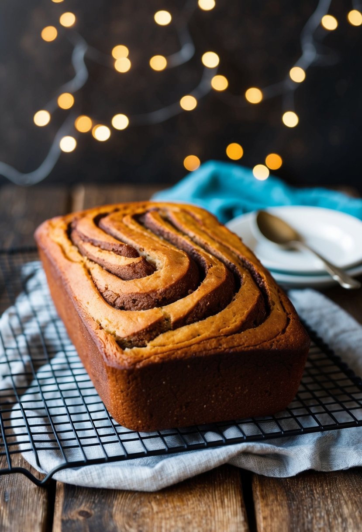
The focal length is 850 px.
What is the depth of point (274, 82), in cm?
101.0
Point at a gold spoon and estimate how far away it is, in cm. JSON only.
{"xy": [298, 243], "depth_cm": 82.8}
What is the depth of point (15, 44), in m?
0.977
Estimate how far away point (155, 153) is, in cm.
105.2
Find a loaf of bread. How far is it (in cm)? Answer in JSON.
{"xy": [171, 315], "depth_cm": 61.1}
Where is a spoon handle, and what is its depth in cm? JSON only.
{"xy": [332, 268], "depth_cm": 78.1}
